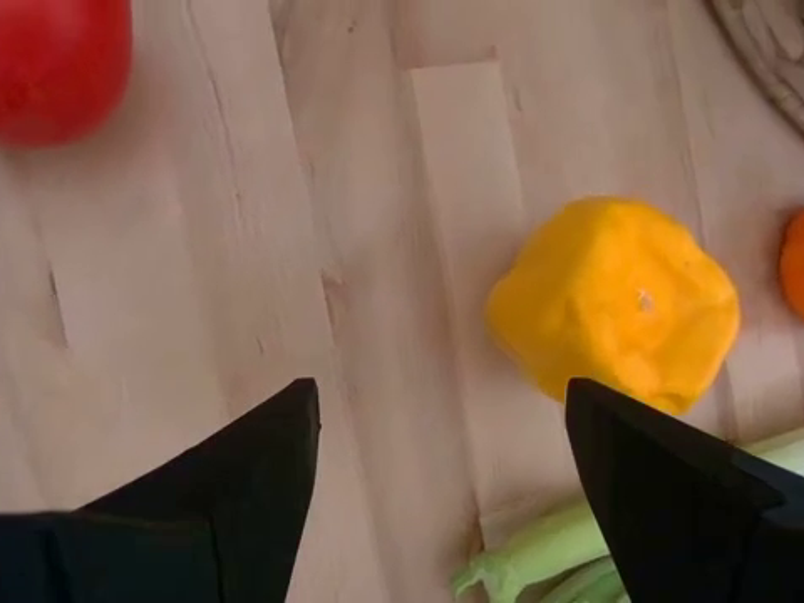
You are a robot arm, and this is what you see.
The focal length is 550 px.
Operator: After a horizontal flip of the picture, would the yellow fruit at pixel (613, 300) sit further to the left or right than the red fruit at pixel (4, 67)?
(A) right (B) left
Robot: B
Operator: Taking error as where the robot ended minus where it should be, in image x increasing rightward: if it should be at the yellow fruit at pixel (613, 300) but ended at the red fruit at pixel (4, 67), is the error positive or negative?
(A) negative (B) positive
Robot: A
